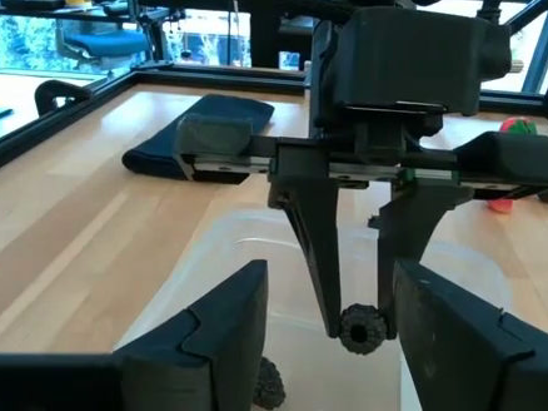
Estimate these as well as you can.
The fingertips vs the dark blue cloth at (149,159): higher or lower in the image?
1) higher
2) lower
2) lower
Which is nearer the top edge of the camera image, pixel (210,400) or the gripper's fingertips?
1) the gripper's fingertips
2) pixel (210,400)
1) the gripper's fingertips
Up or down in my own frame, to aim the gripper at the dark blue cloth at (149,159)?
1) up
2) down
2) down
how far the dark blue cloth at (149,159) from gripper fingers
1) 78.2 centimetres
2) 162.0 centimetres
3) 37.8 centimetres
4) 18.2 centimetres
3) 37.8 centimetres
